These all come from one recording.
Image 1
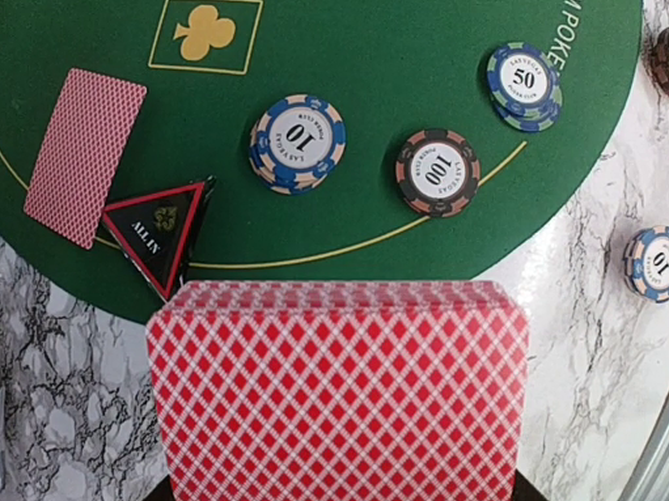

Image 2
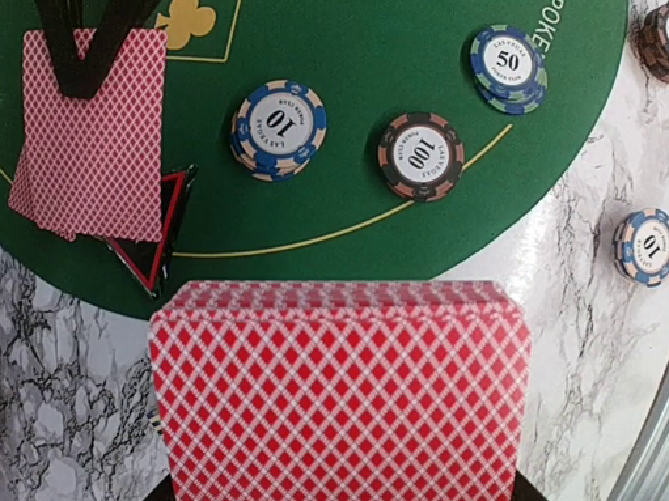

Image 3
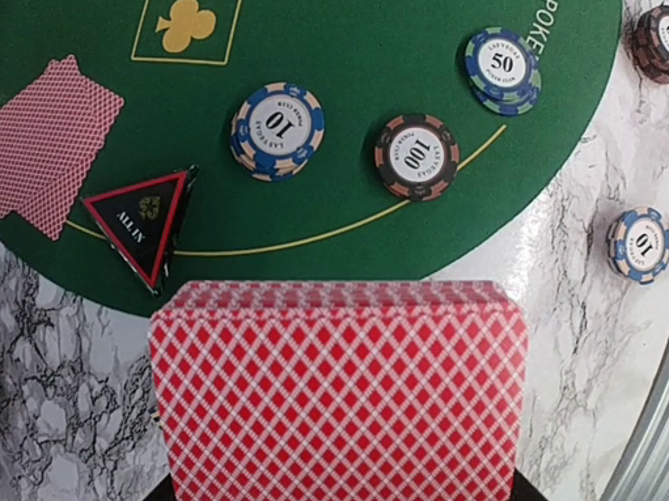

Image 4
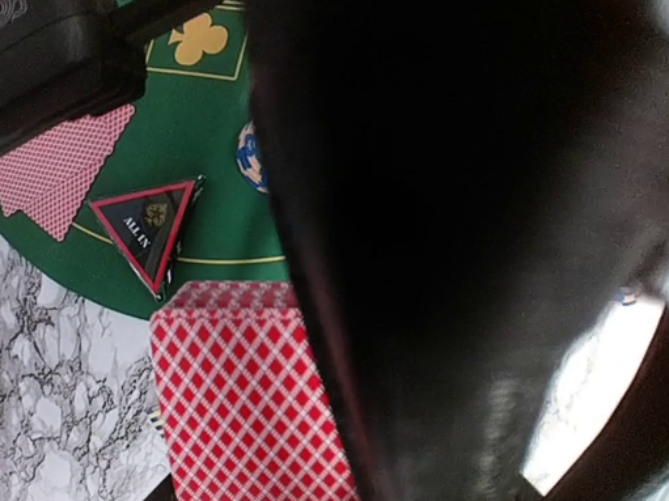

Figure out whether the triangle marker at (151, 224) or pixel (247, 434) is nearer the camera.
pixel (247, 434)
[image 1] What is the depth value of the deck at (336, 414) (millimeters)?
67
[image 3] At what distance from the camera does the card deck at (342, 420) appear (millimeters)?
68
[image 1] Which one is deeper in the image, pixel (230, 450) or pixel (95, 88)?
pixel (95, 88)
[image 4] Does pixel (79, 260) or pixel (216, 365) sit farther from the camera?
pixel (79, 260)
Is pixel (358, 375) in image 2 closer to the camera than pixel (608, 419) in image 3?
Yes
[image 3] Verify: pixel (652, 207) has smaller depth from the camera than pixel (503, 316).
No
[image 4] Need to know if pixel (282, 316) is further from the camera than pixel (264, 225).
No
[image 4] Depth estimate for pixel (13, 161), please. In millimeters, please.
217
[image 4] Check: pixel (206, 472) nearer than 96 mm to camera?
Yes
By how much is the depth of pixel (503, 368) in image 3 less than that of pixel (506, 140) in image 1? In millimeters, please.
139
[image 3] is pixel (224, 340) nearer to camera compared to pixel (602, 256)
Yes
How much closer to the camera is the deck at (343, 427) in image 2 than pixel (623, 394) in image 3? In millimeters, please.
155
